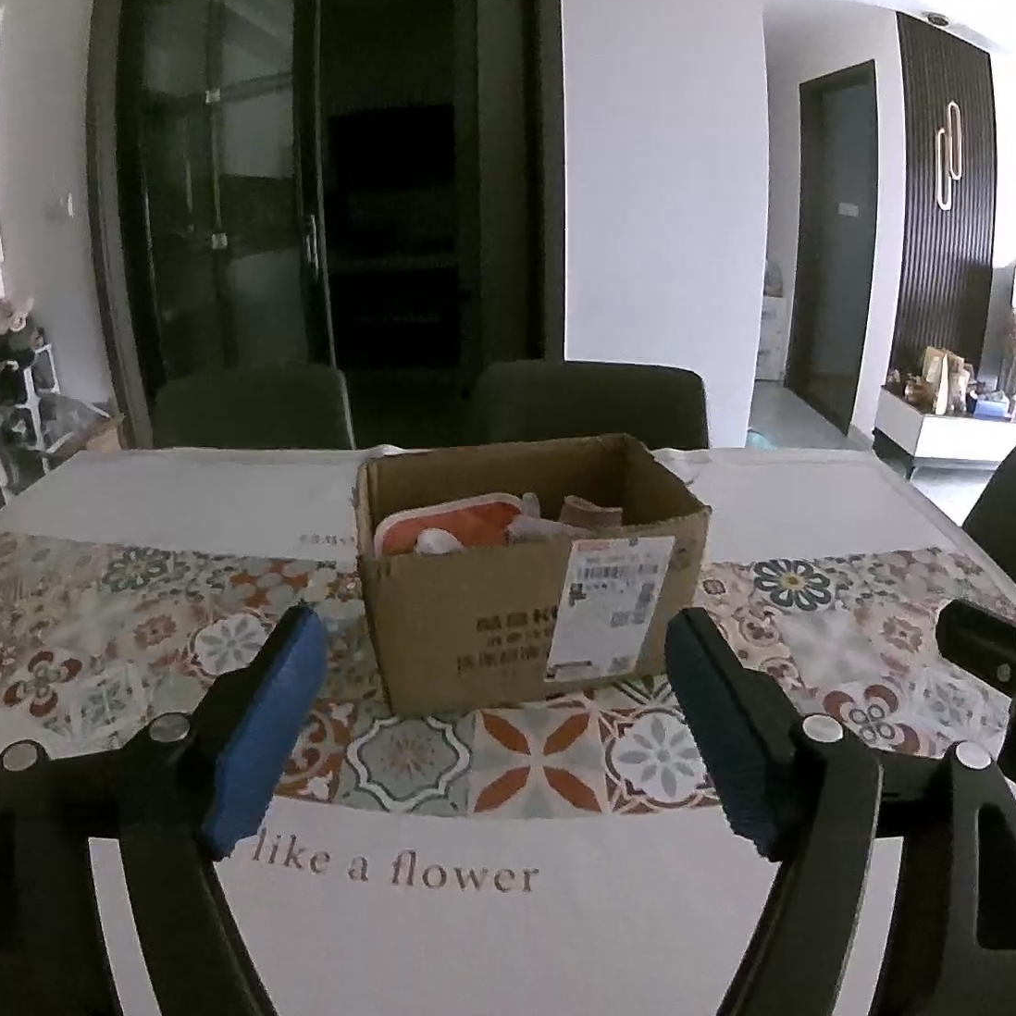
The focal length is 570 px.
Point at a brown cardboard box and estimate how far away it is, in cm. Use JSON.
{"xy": [457, 625], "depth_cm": 36.4}
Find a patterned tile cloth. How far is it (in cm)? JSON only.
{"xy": [82, 638], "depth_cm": 45.3}
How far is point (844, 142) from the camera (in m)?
2.482
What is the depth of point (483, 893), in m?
0.271
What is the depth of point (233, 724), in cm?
7.6
